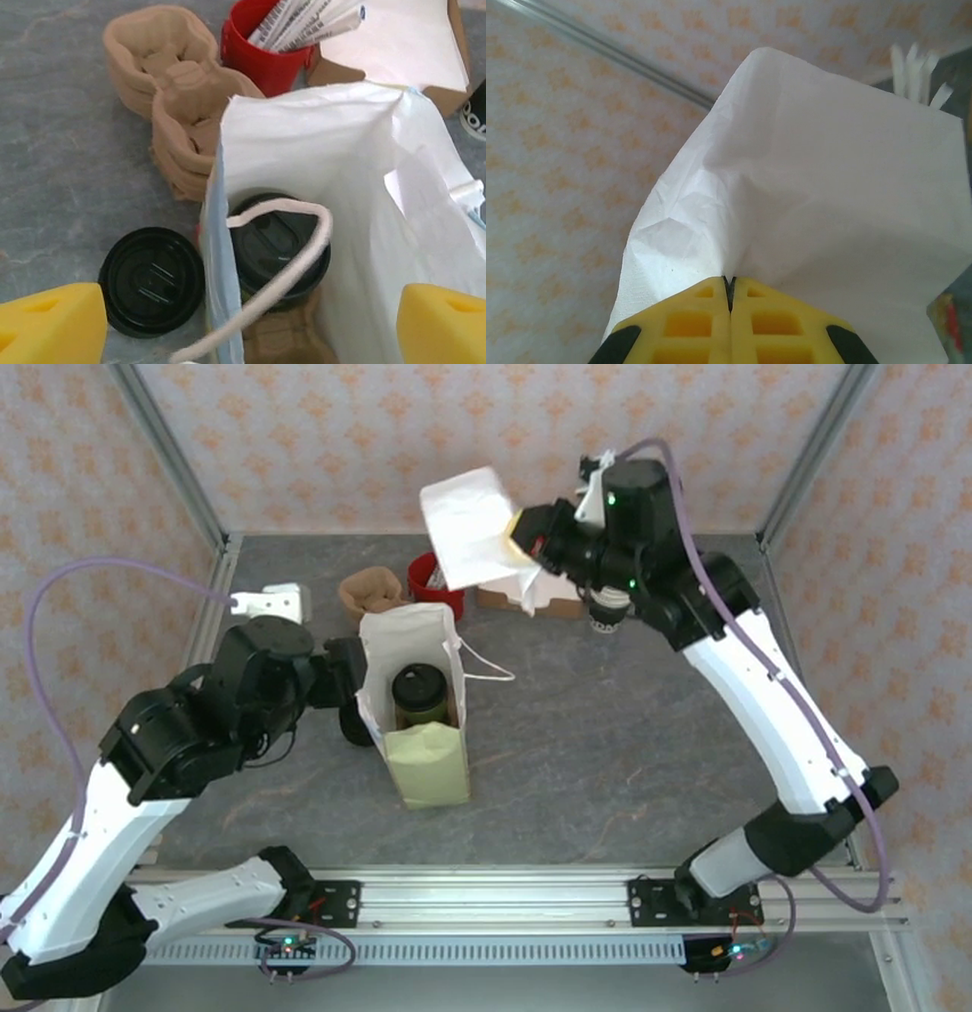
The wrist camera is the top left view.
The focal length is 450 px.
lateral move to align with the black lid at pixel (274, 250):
1.8 centimeters right
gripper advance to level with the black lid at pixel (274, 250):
20.2 centimeters
